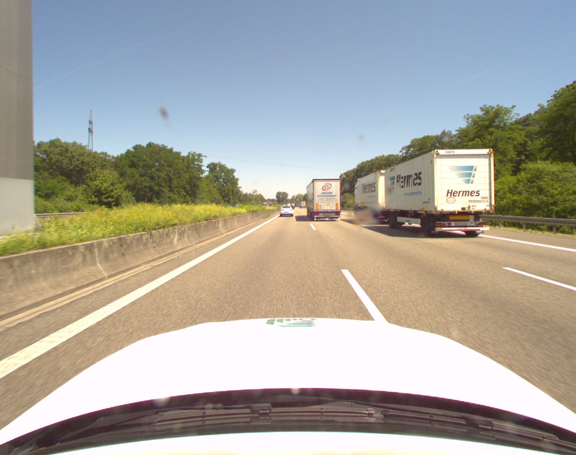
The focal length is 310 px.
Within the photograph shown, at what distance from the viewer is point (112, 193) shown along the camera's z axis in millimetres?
45026

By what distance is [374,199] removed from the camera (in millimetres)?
23228

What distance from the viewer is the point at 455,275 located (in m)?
6.53

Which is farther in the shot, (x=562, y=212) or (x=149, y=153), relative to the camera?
(x=149, y=153)

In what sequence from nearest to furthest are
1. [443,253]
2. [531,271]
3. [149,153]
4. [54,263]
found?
[54,263] → [531,271] → [443,253] → [149,153]

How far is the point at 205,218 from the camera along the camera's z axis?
47.8 ft

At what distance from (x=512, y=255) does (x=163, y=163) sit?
191 feet

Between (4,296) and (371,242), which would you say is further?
(371,242)

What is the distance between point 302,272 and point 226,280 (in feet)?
5.61

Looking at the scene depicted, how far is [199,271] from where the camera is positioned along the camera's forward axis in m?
7.30

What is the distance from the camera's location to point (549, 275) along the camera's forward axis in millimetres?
6380

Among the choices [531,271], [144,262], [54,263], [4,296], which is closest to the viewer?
[4,296]

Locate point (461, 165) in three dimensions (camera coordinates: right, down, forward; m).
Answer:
(6.89, -2.47, 12.08)

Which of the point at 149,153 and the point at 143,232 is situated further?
the point at 149,153

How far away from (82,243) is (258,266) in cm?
378

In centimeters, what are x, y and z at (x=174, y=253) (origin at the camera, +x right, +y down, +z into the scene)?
(-374, 82, 1015)

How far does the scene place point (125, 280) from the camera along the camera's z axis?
21.5 feet

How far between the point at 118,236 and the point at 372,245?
8.30 meters

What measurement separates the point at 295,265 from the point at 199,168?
75683 mm

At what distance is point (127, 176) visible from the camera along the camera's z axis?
5688 cm

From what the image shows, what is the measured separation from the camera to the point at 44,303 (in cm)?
497

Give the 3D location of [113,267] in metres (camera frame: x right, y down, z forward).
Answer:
(-3.93, 0.88, 6.96)

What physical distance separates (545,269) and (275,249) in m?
7.24
